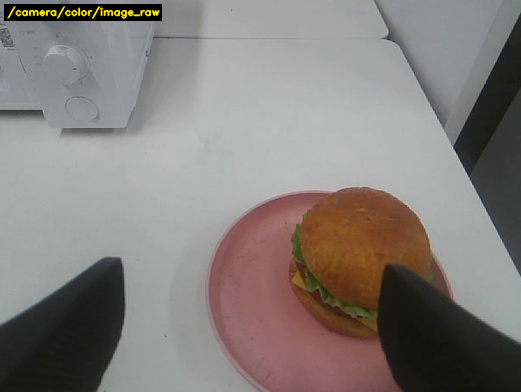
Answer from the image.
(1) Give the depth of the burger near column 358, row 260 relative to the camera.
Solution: 12.2 inches.
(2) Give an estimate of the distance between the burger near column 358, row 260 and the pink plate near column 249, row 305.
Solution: 4.6 inches.
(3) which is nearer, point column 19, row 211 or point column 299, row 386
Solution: Point column 299, row 386.
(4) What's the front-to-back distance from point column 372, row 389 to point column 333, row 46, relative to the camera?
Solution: 13.6 inches.
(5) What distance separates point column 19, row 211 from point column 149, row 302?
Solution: 7.2 inches.
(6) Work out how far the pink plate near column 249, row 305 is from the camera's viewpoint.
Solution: 14.9 inches.
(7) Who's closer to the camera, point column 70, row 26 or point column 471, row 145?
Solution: Point column 70, row 26.
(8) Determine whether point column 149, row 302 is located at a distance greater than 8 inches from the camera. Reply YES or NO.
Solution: YES.
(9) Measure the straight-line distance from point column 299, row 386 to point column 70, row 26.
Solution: 15.3 inches.
